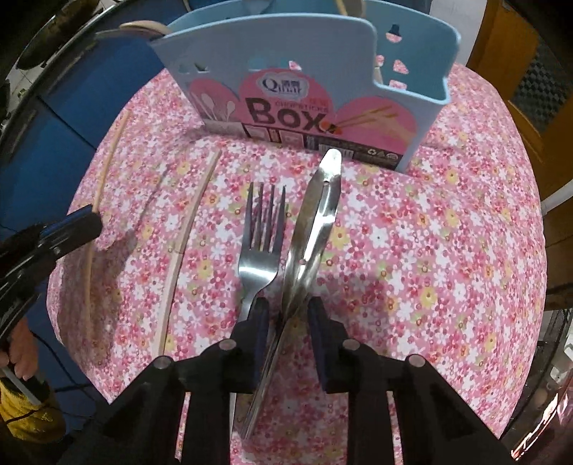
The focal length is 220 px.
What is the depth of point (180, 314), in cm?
13.4
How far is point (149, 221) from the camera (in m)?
0.155
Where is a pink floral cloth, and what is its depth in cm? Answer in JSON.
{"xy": [432, 267], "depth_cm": 11.9}
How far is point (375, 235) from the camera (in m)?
0.130
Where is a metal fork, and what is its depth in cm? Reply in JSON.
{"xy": [257, 262], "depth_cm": 13.5}
